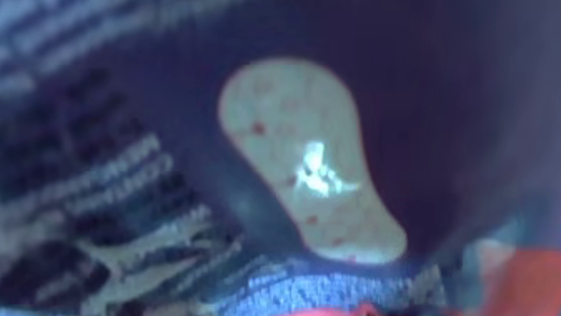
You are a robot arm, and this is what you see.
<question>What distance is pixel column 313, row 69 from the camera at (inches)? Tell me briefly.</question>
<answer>Around 4.3 in.</answer>
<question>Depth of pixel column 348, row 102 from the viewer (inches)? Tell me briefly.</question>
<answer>Roughly 4.4 in.</answer>
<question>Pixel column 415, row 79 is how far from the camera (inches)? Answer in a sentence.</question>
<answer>Its depth is about 4.3 in.</answer>
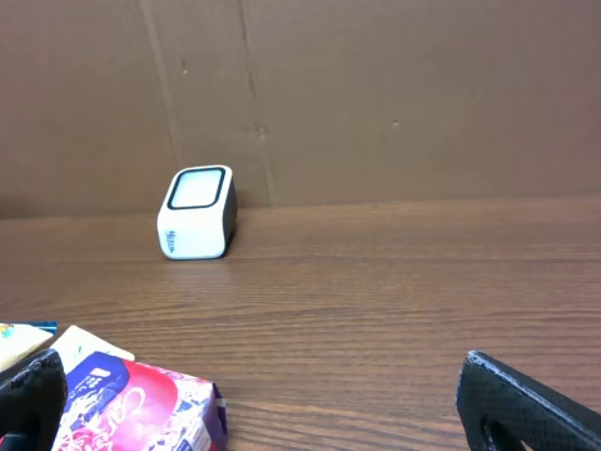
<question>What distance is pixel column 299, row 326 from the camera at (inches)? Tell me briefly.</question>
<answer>Around 15.3 in.</answer>
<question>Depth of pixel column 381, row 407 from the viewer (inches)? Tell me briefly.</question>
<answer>Roughly 11.8 in.</answer>
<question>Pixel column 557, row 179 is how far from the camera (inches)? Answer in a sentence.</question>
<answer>Its depth is about 22.7 in.</answer>
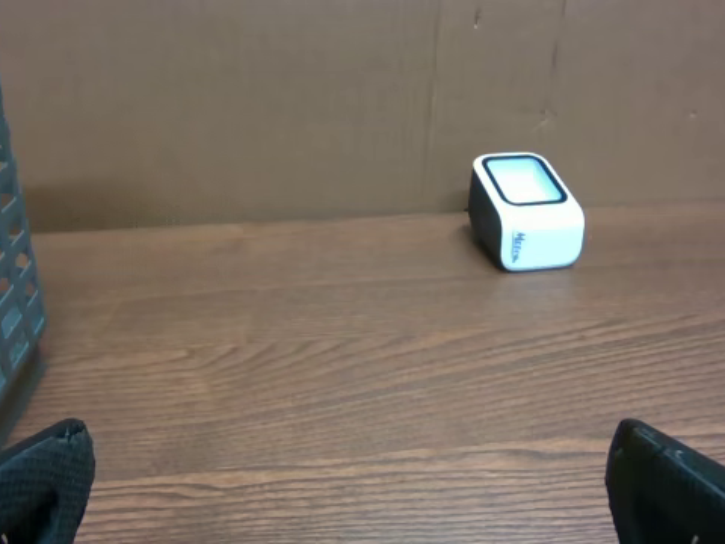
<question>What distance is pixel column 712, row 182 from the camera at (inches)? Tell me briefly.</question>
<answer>Around 26.7 in.</answer>
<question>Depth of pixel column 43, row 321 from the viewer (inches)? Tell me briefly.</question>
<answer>Roughly 13.3 in.</answer>
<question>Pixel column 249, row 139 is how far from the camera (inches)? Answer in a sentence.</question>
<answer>Its depth is about 22.4 in.</answer>
